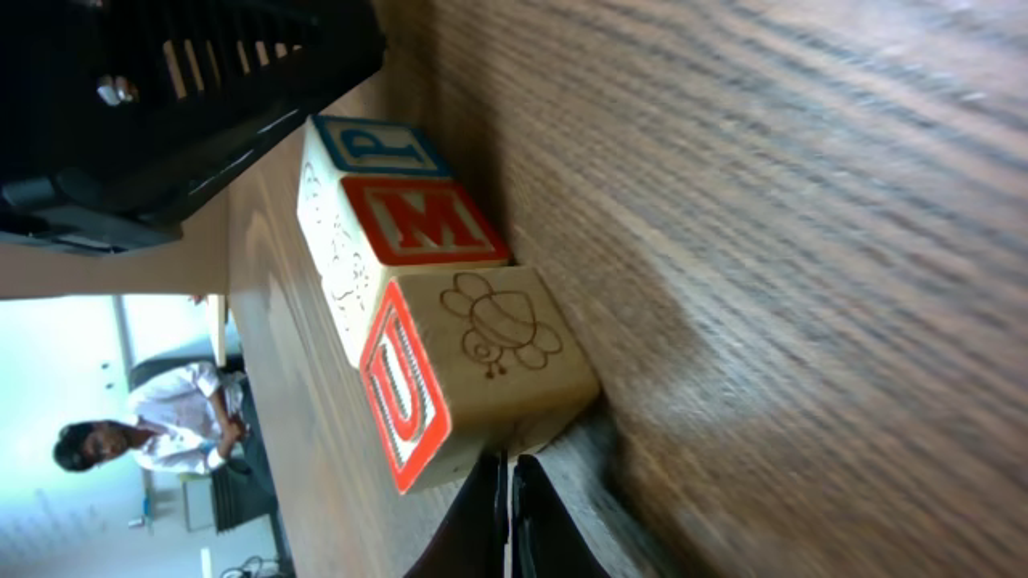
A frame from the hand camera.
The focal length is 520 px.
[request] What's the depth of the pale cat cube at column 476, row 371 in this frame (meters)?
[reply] 0.084
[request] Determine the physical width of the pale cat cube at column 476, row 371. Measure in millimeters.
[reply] 41
